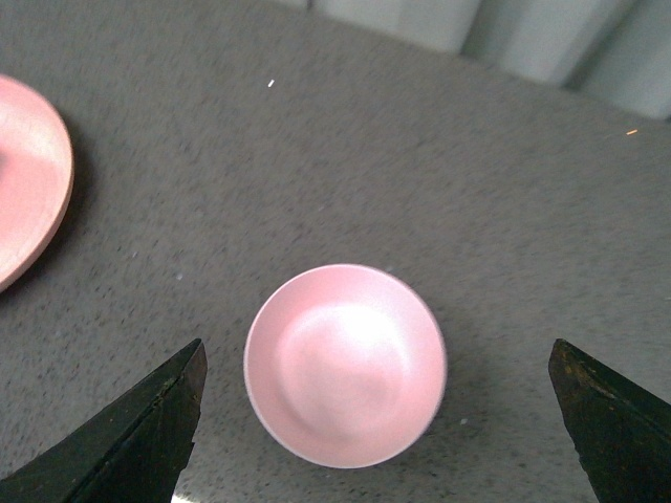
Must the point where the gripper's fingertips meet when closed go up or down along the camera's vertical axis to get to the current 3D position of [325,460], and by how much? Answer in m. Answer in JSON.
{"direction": "down", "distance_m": 0.093}

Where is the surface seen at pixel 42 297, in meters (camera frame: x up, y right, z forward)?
(-0.029, -0.212, 0.299)

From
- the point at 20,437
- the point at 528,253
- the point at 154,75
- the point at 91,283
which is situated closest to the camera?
the point at 20,437

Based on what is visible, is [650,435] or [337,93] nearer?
[650,435]

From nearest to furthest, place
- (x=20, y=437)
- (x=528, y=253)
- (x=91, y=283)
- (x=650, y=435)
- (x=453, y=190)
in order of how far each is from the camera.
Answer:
1. (x=650, y=435)
2. (x=20, y=437)
3. (x=91, y=283)
4. (x=528, y=253)
5. (x=453, y=190)

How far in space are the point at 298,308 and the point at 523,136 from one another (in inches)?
10.80

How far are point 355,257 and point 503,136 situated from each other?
19.2cm

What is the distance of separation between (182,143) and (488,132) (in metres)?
0.280

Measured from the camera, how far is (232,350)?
293 millimetres

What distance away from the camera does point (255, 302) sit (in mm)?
308

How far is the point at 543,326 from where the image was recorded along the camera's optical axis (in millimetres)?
312

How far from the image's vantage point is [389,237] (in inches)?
13.29

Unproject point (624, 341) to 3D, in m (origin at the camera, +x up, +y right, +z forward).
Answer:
(-0.064, 0.217, 0.311)

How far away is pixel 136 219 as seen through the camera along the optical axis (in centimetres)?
32.9

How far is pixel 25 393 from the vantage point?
27.1cm

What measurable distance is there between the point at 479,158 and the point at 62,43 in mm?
422

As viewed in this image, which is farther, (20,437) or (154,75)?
(154,75)

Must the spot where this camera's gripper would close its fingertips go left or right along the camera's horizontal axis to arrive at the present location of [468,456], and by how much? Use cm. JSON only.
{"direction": "right", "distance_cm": 7.9}

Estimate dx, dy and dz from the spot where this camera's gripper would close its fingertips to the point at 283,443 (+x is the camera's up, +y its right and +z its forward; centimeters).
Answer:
(-8.3, -3.7, 13.4)

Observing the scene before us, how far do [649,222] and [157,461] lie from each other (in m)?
0.421

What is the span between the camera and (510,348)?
30.4cm

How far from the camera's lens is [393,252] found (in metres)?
0.332

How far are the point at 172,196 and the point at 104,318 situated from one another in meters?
0.108

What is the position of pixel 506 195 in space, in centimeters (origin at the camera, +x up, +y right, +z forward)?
(5.3, 14.8, 36.2)

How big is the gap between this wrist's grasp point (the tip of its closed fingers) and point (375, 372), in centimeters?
20.1

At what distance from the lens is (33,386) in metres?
0.273
